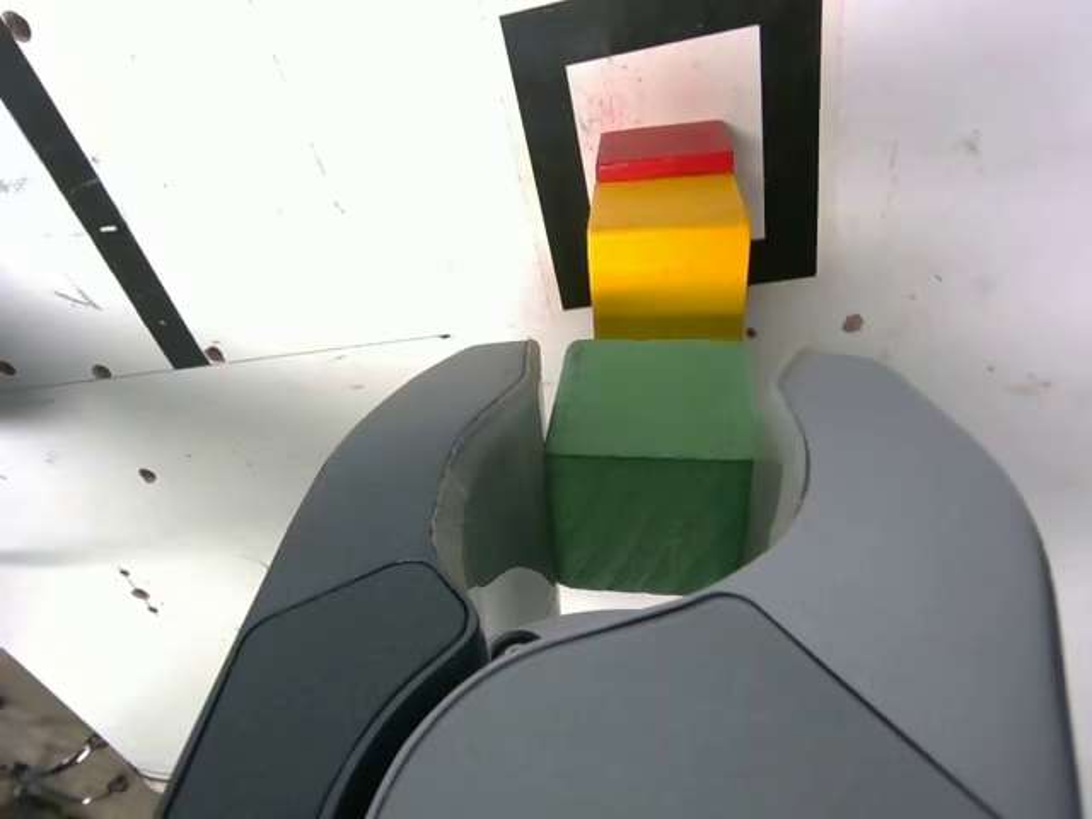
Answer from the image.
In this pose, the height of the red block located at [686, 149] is 40 mm.
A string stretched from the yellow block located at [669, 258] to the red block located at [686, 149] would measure 52 mm.
